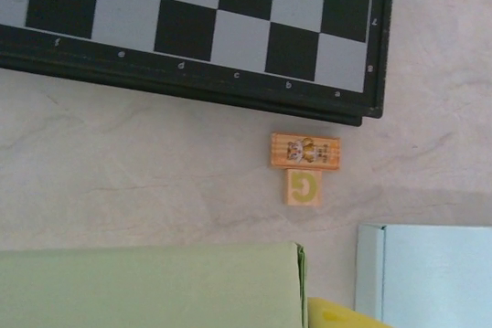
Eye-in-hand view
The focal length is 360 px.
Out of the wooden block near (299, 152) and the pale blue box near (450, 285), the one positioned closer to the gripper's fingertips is the wooden block.
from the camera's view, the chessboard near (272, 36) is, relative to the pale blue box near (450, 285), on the left.
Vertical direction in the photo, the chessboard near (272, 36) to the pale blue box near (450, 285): down.
